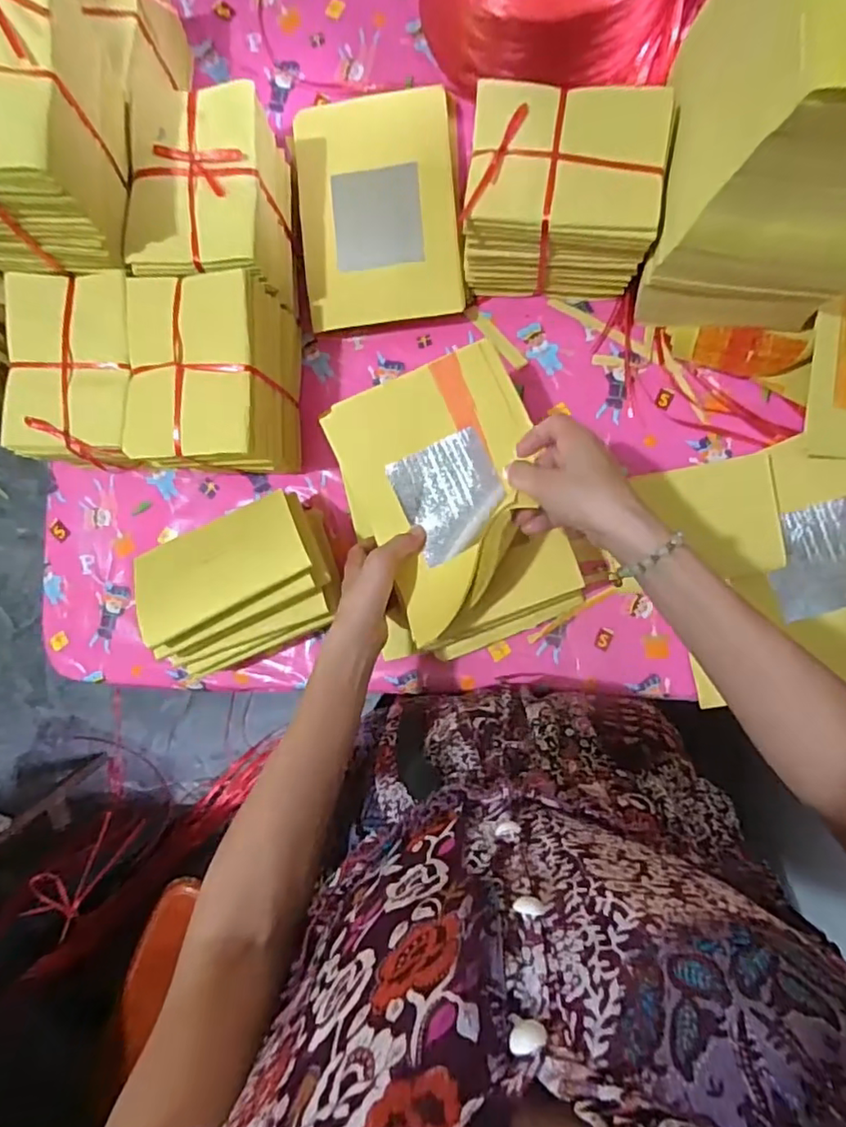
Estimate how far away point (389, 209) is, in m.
0.606
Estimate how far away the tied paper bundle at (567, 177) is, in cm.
56.4
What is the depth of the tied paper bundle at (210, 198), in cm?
57.6
